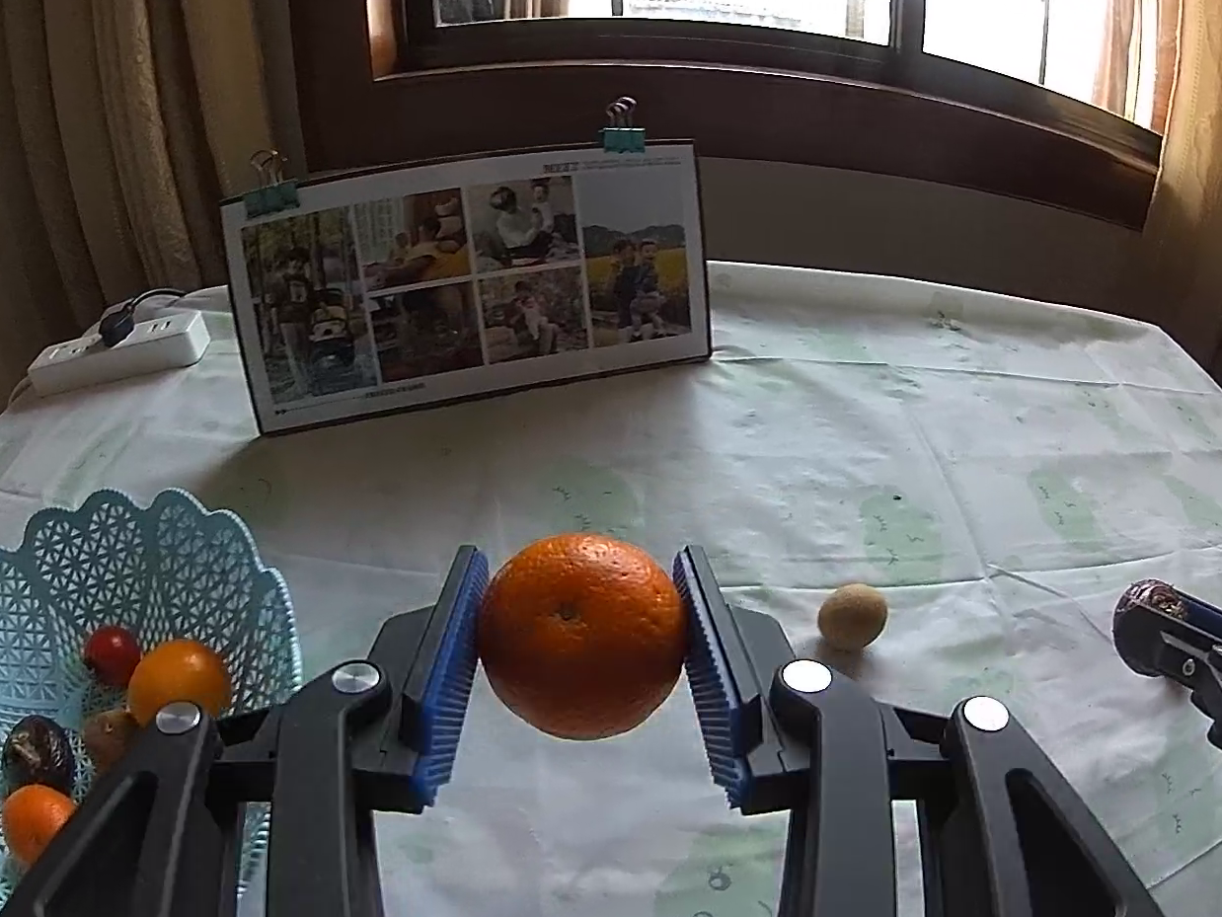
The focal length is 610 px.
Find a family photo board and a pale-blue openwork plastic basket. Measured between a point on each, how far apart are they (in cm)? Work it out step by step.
Family photo board: at (404, 288), depth: about 33.2 cm
Pale-blue openwork plastic basket: at (174, 569), depth: about 21.2 cm
Offset across the image: about 15.6 cm
Depth offset = 33.2 - 21.2 = 12.0 cm
Distance = sqrt(offset across the image^2 + depth offset^2) = sqrt(15.6^2 + 12.0^2) = 19.7 cm
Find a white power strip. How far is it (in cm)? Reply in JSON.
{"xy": [168, 342], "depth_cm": 39.6}
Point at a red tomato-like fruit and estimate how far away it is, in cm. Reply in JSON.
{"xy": [114, 653], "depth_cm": 18.1}
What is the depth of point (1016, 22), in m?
0.599
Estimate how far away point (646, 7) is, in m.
0.768
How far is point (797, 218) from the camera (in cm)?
69.8
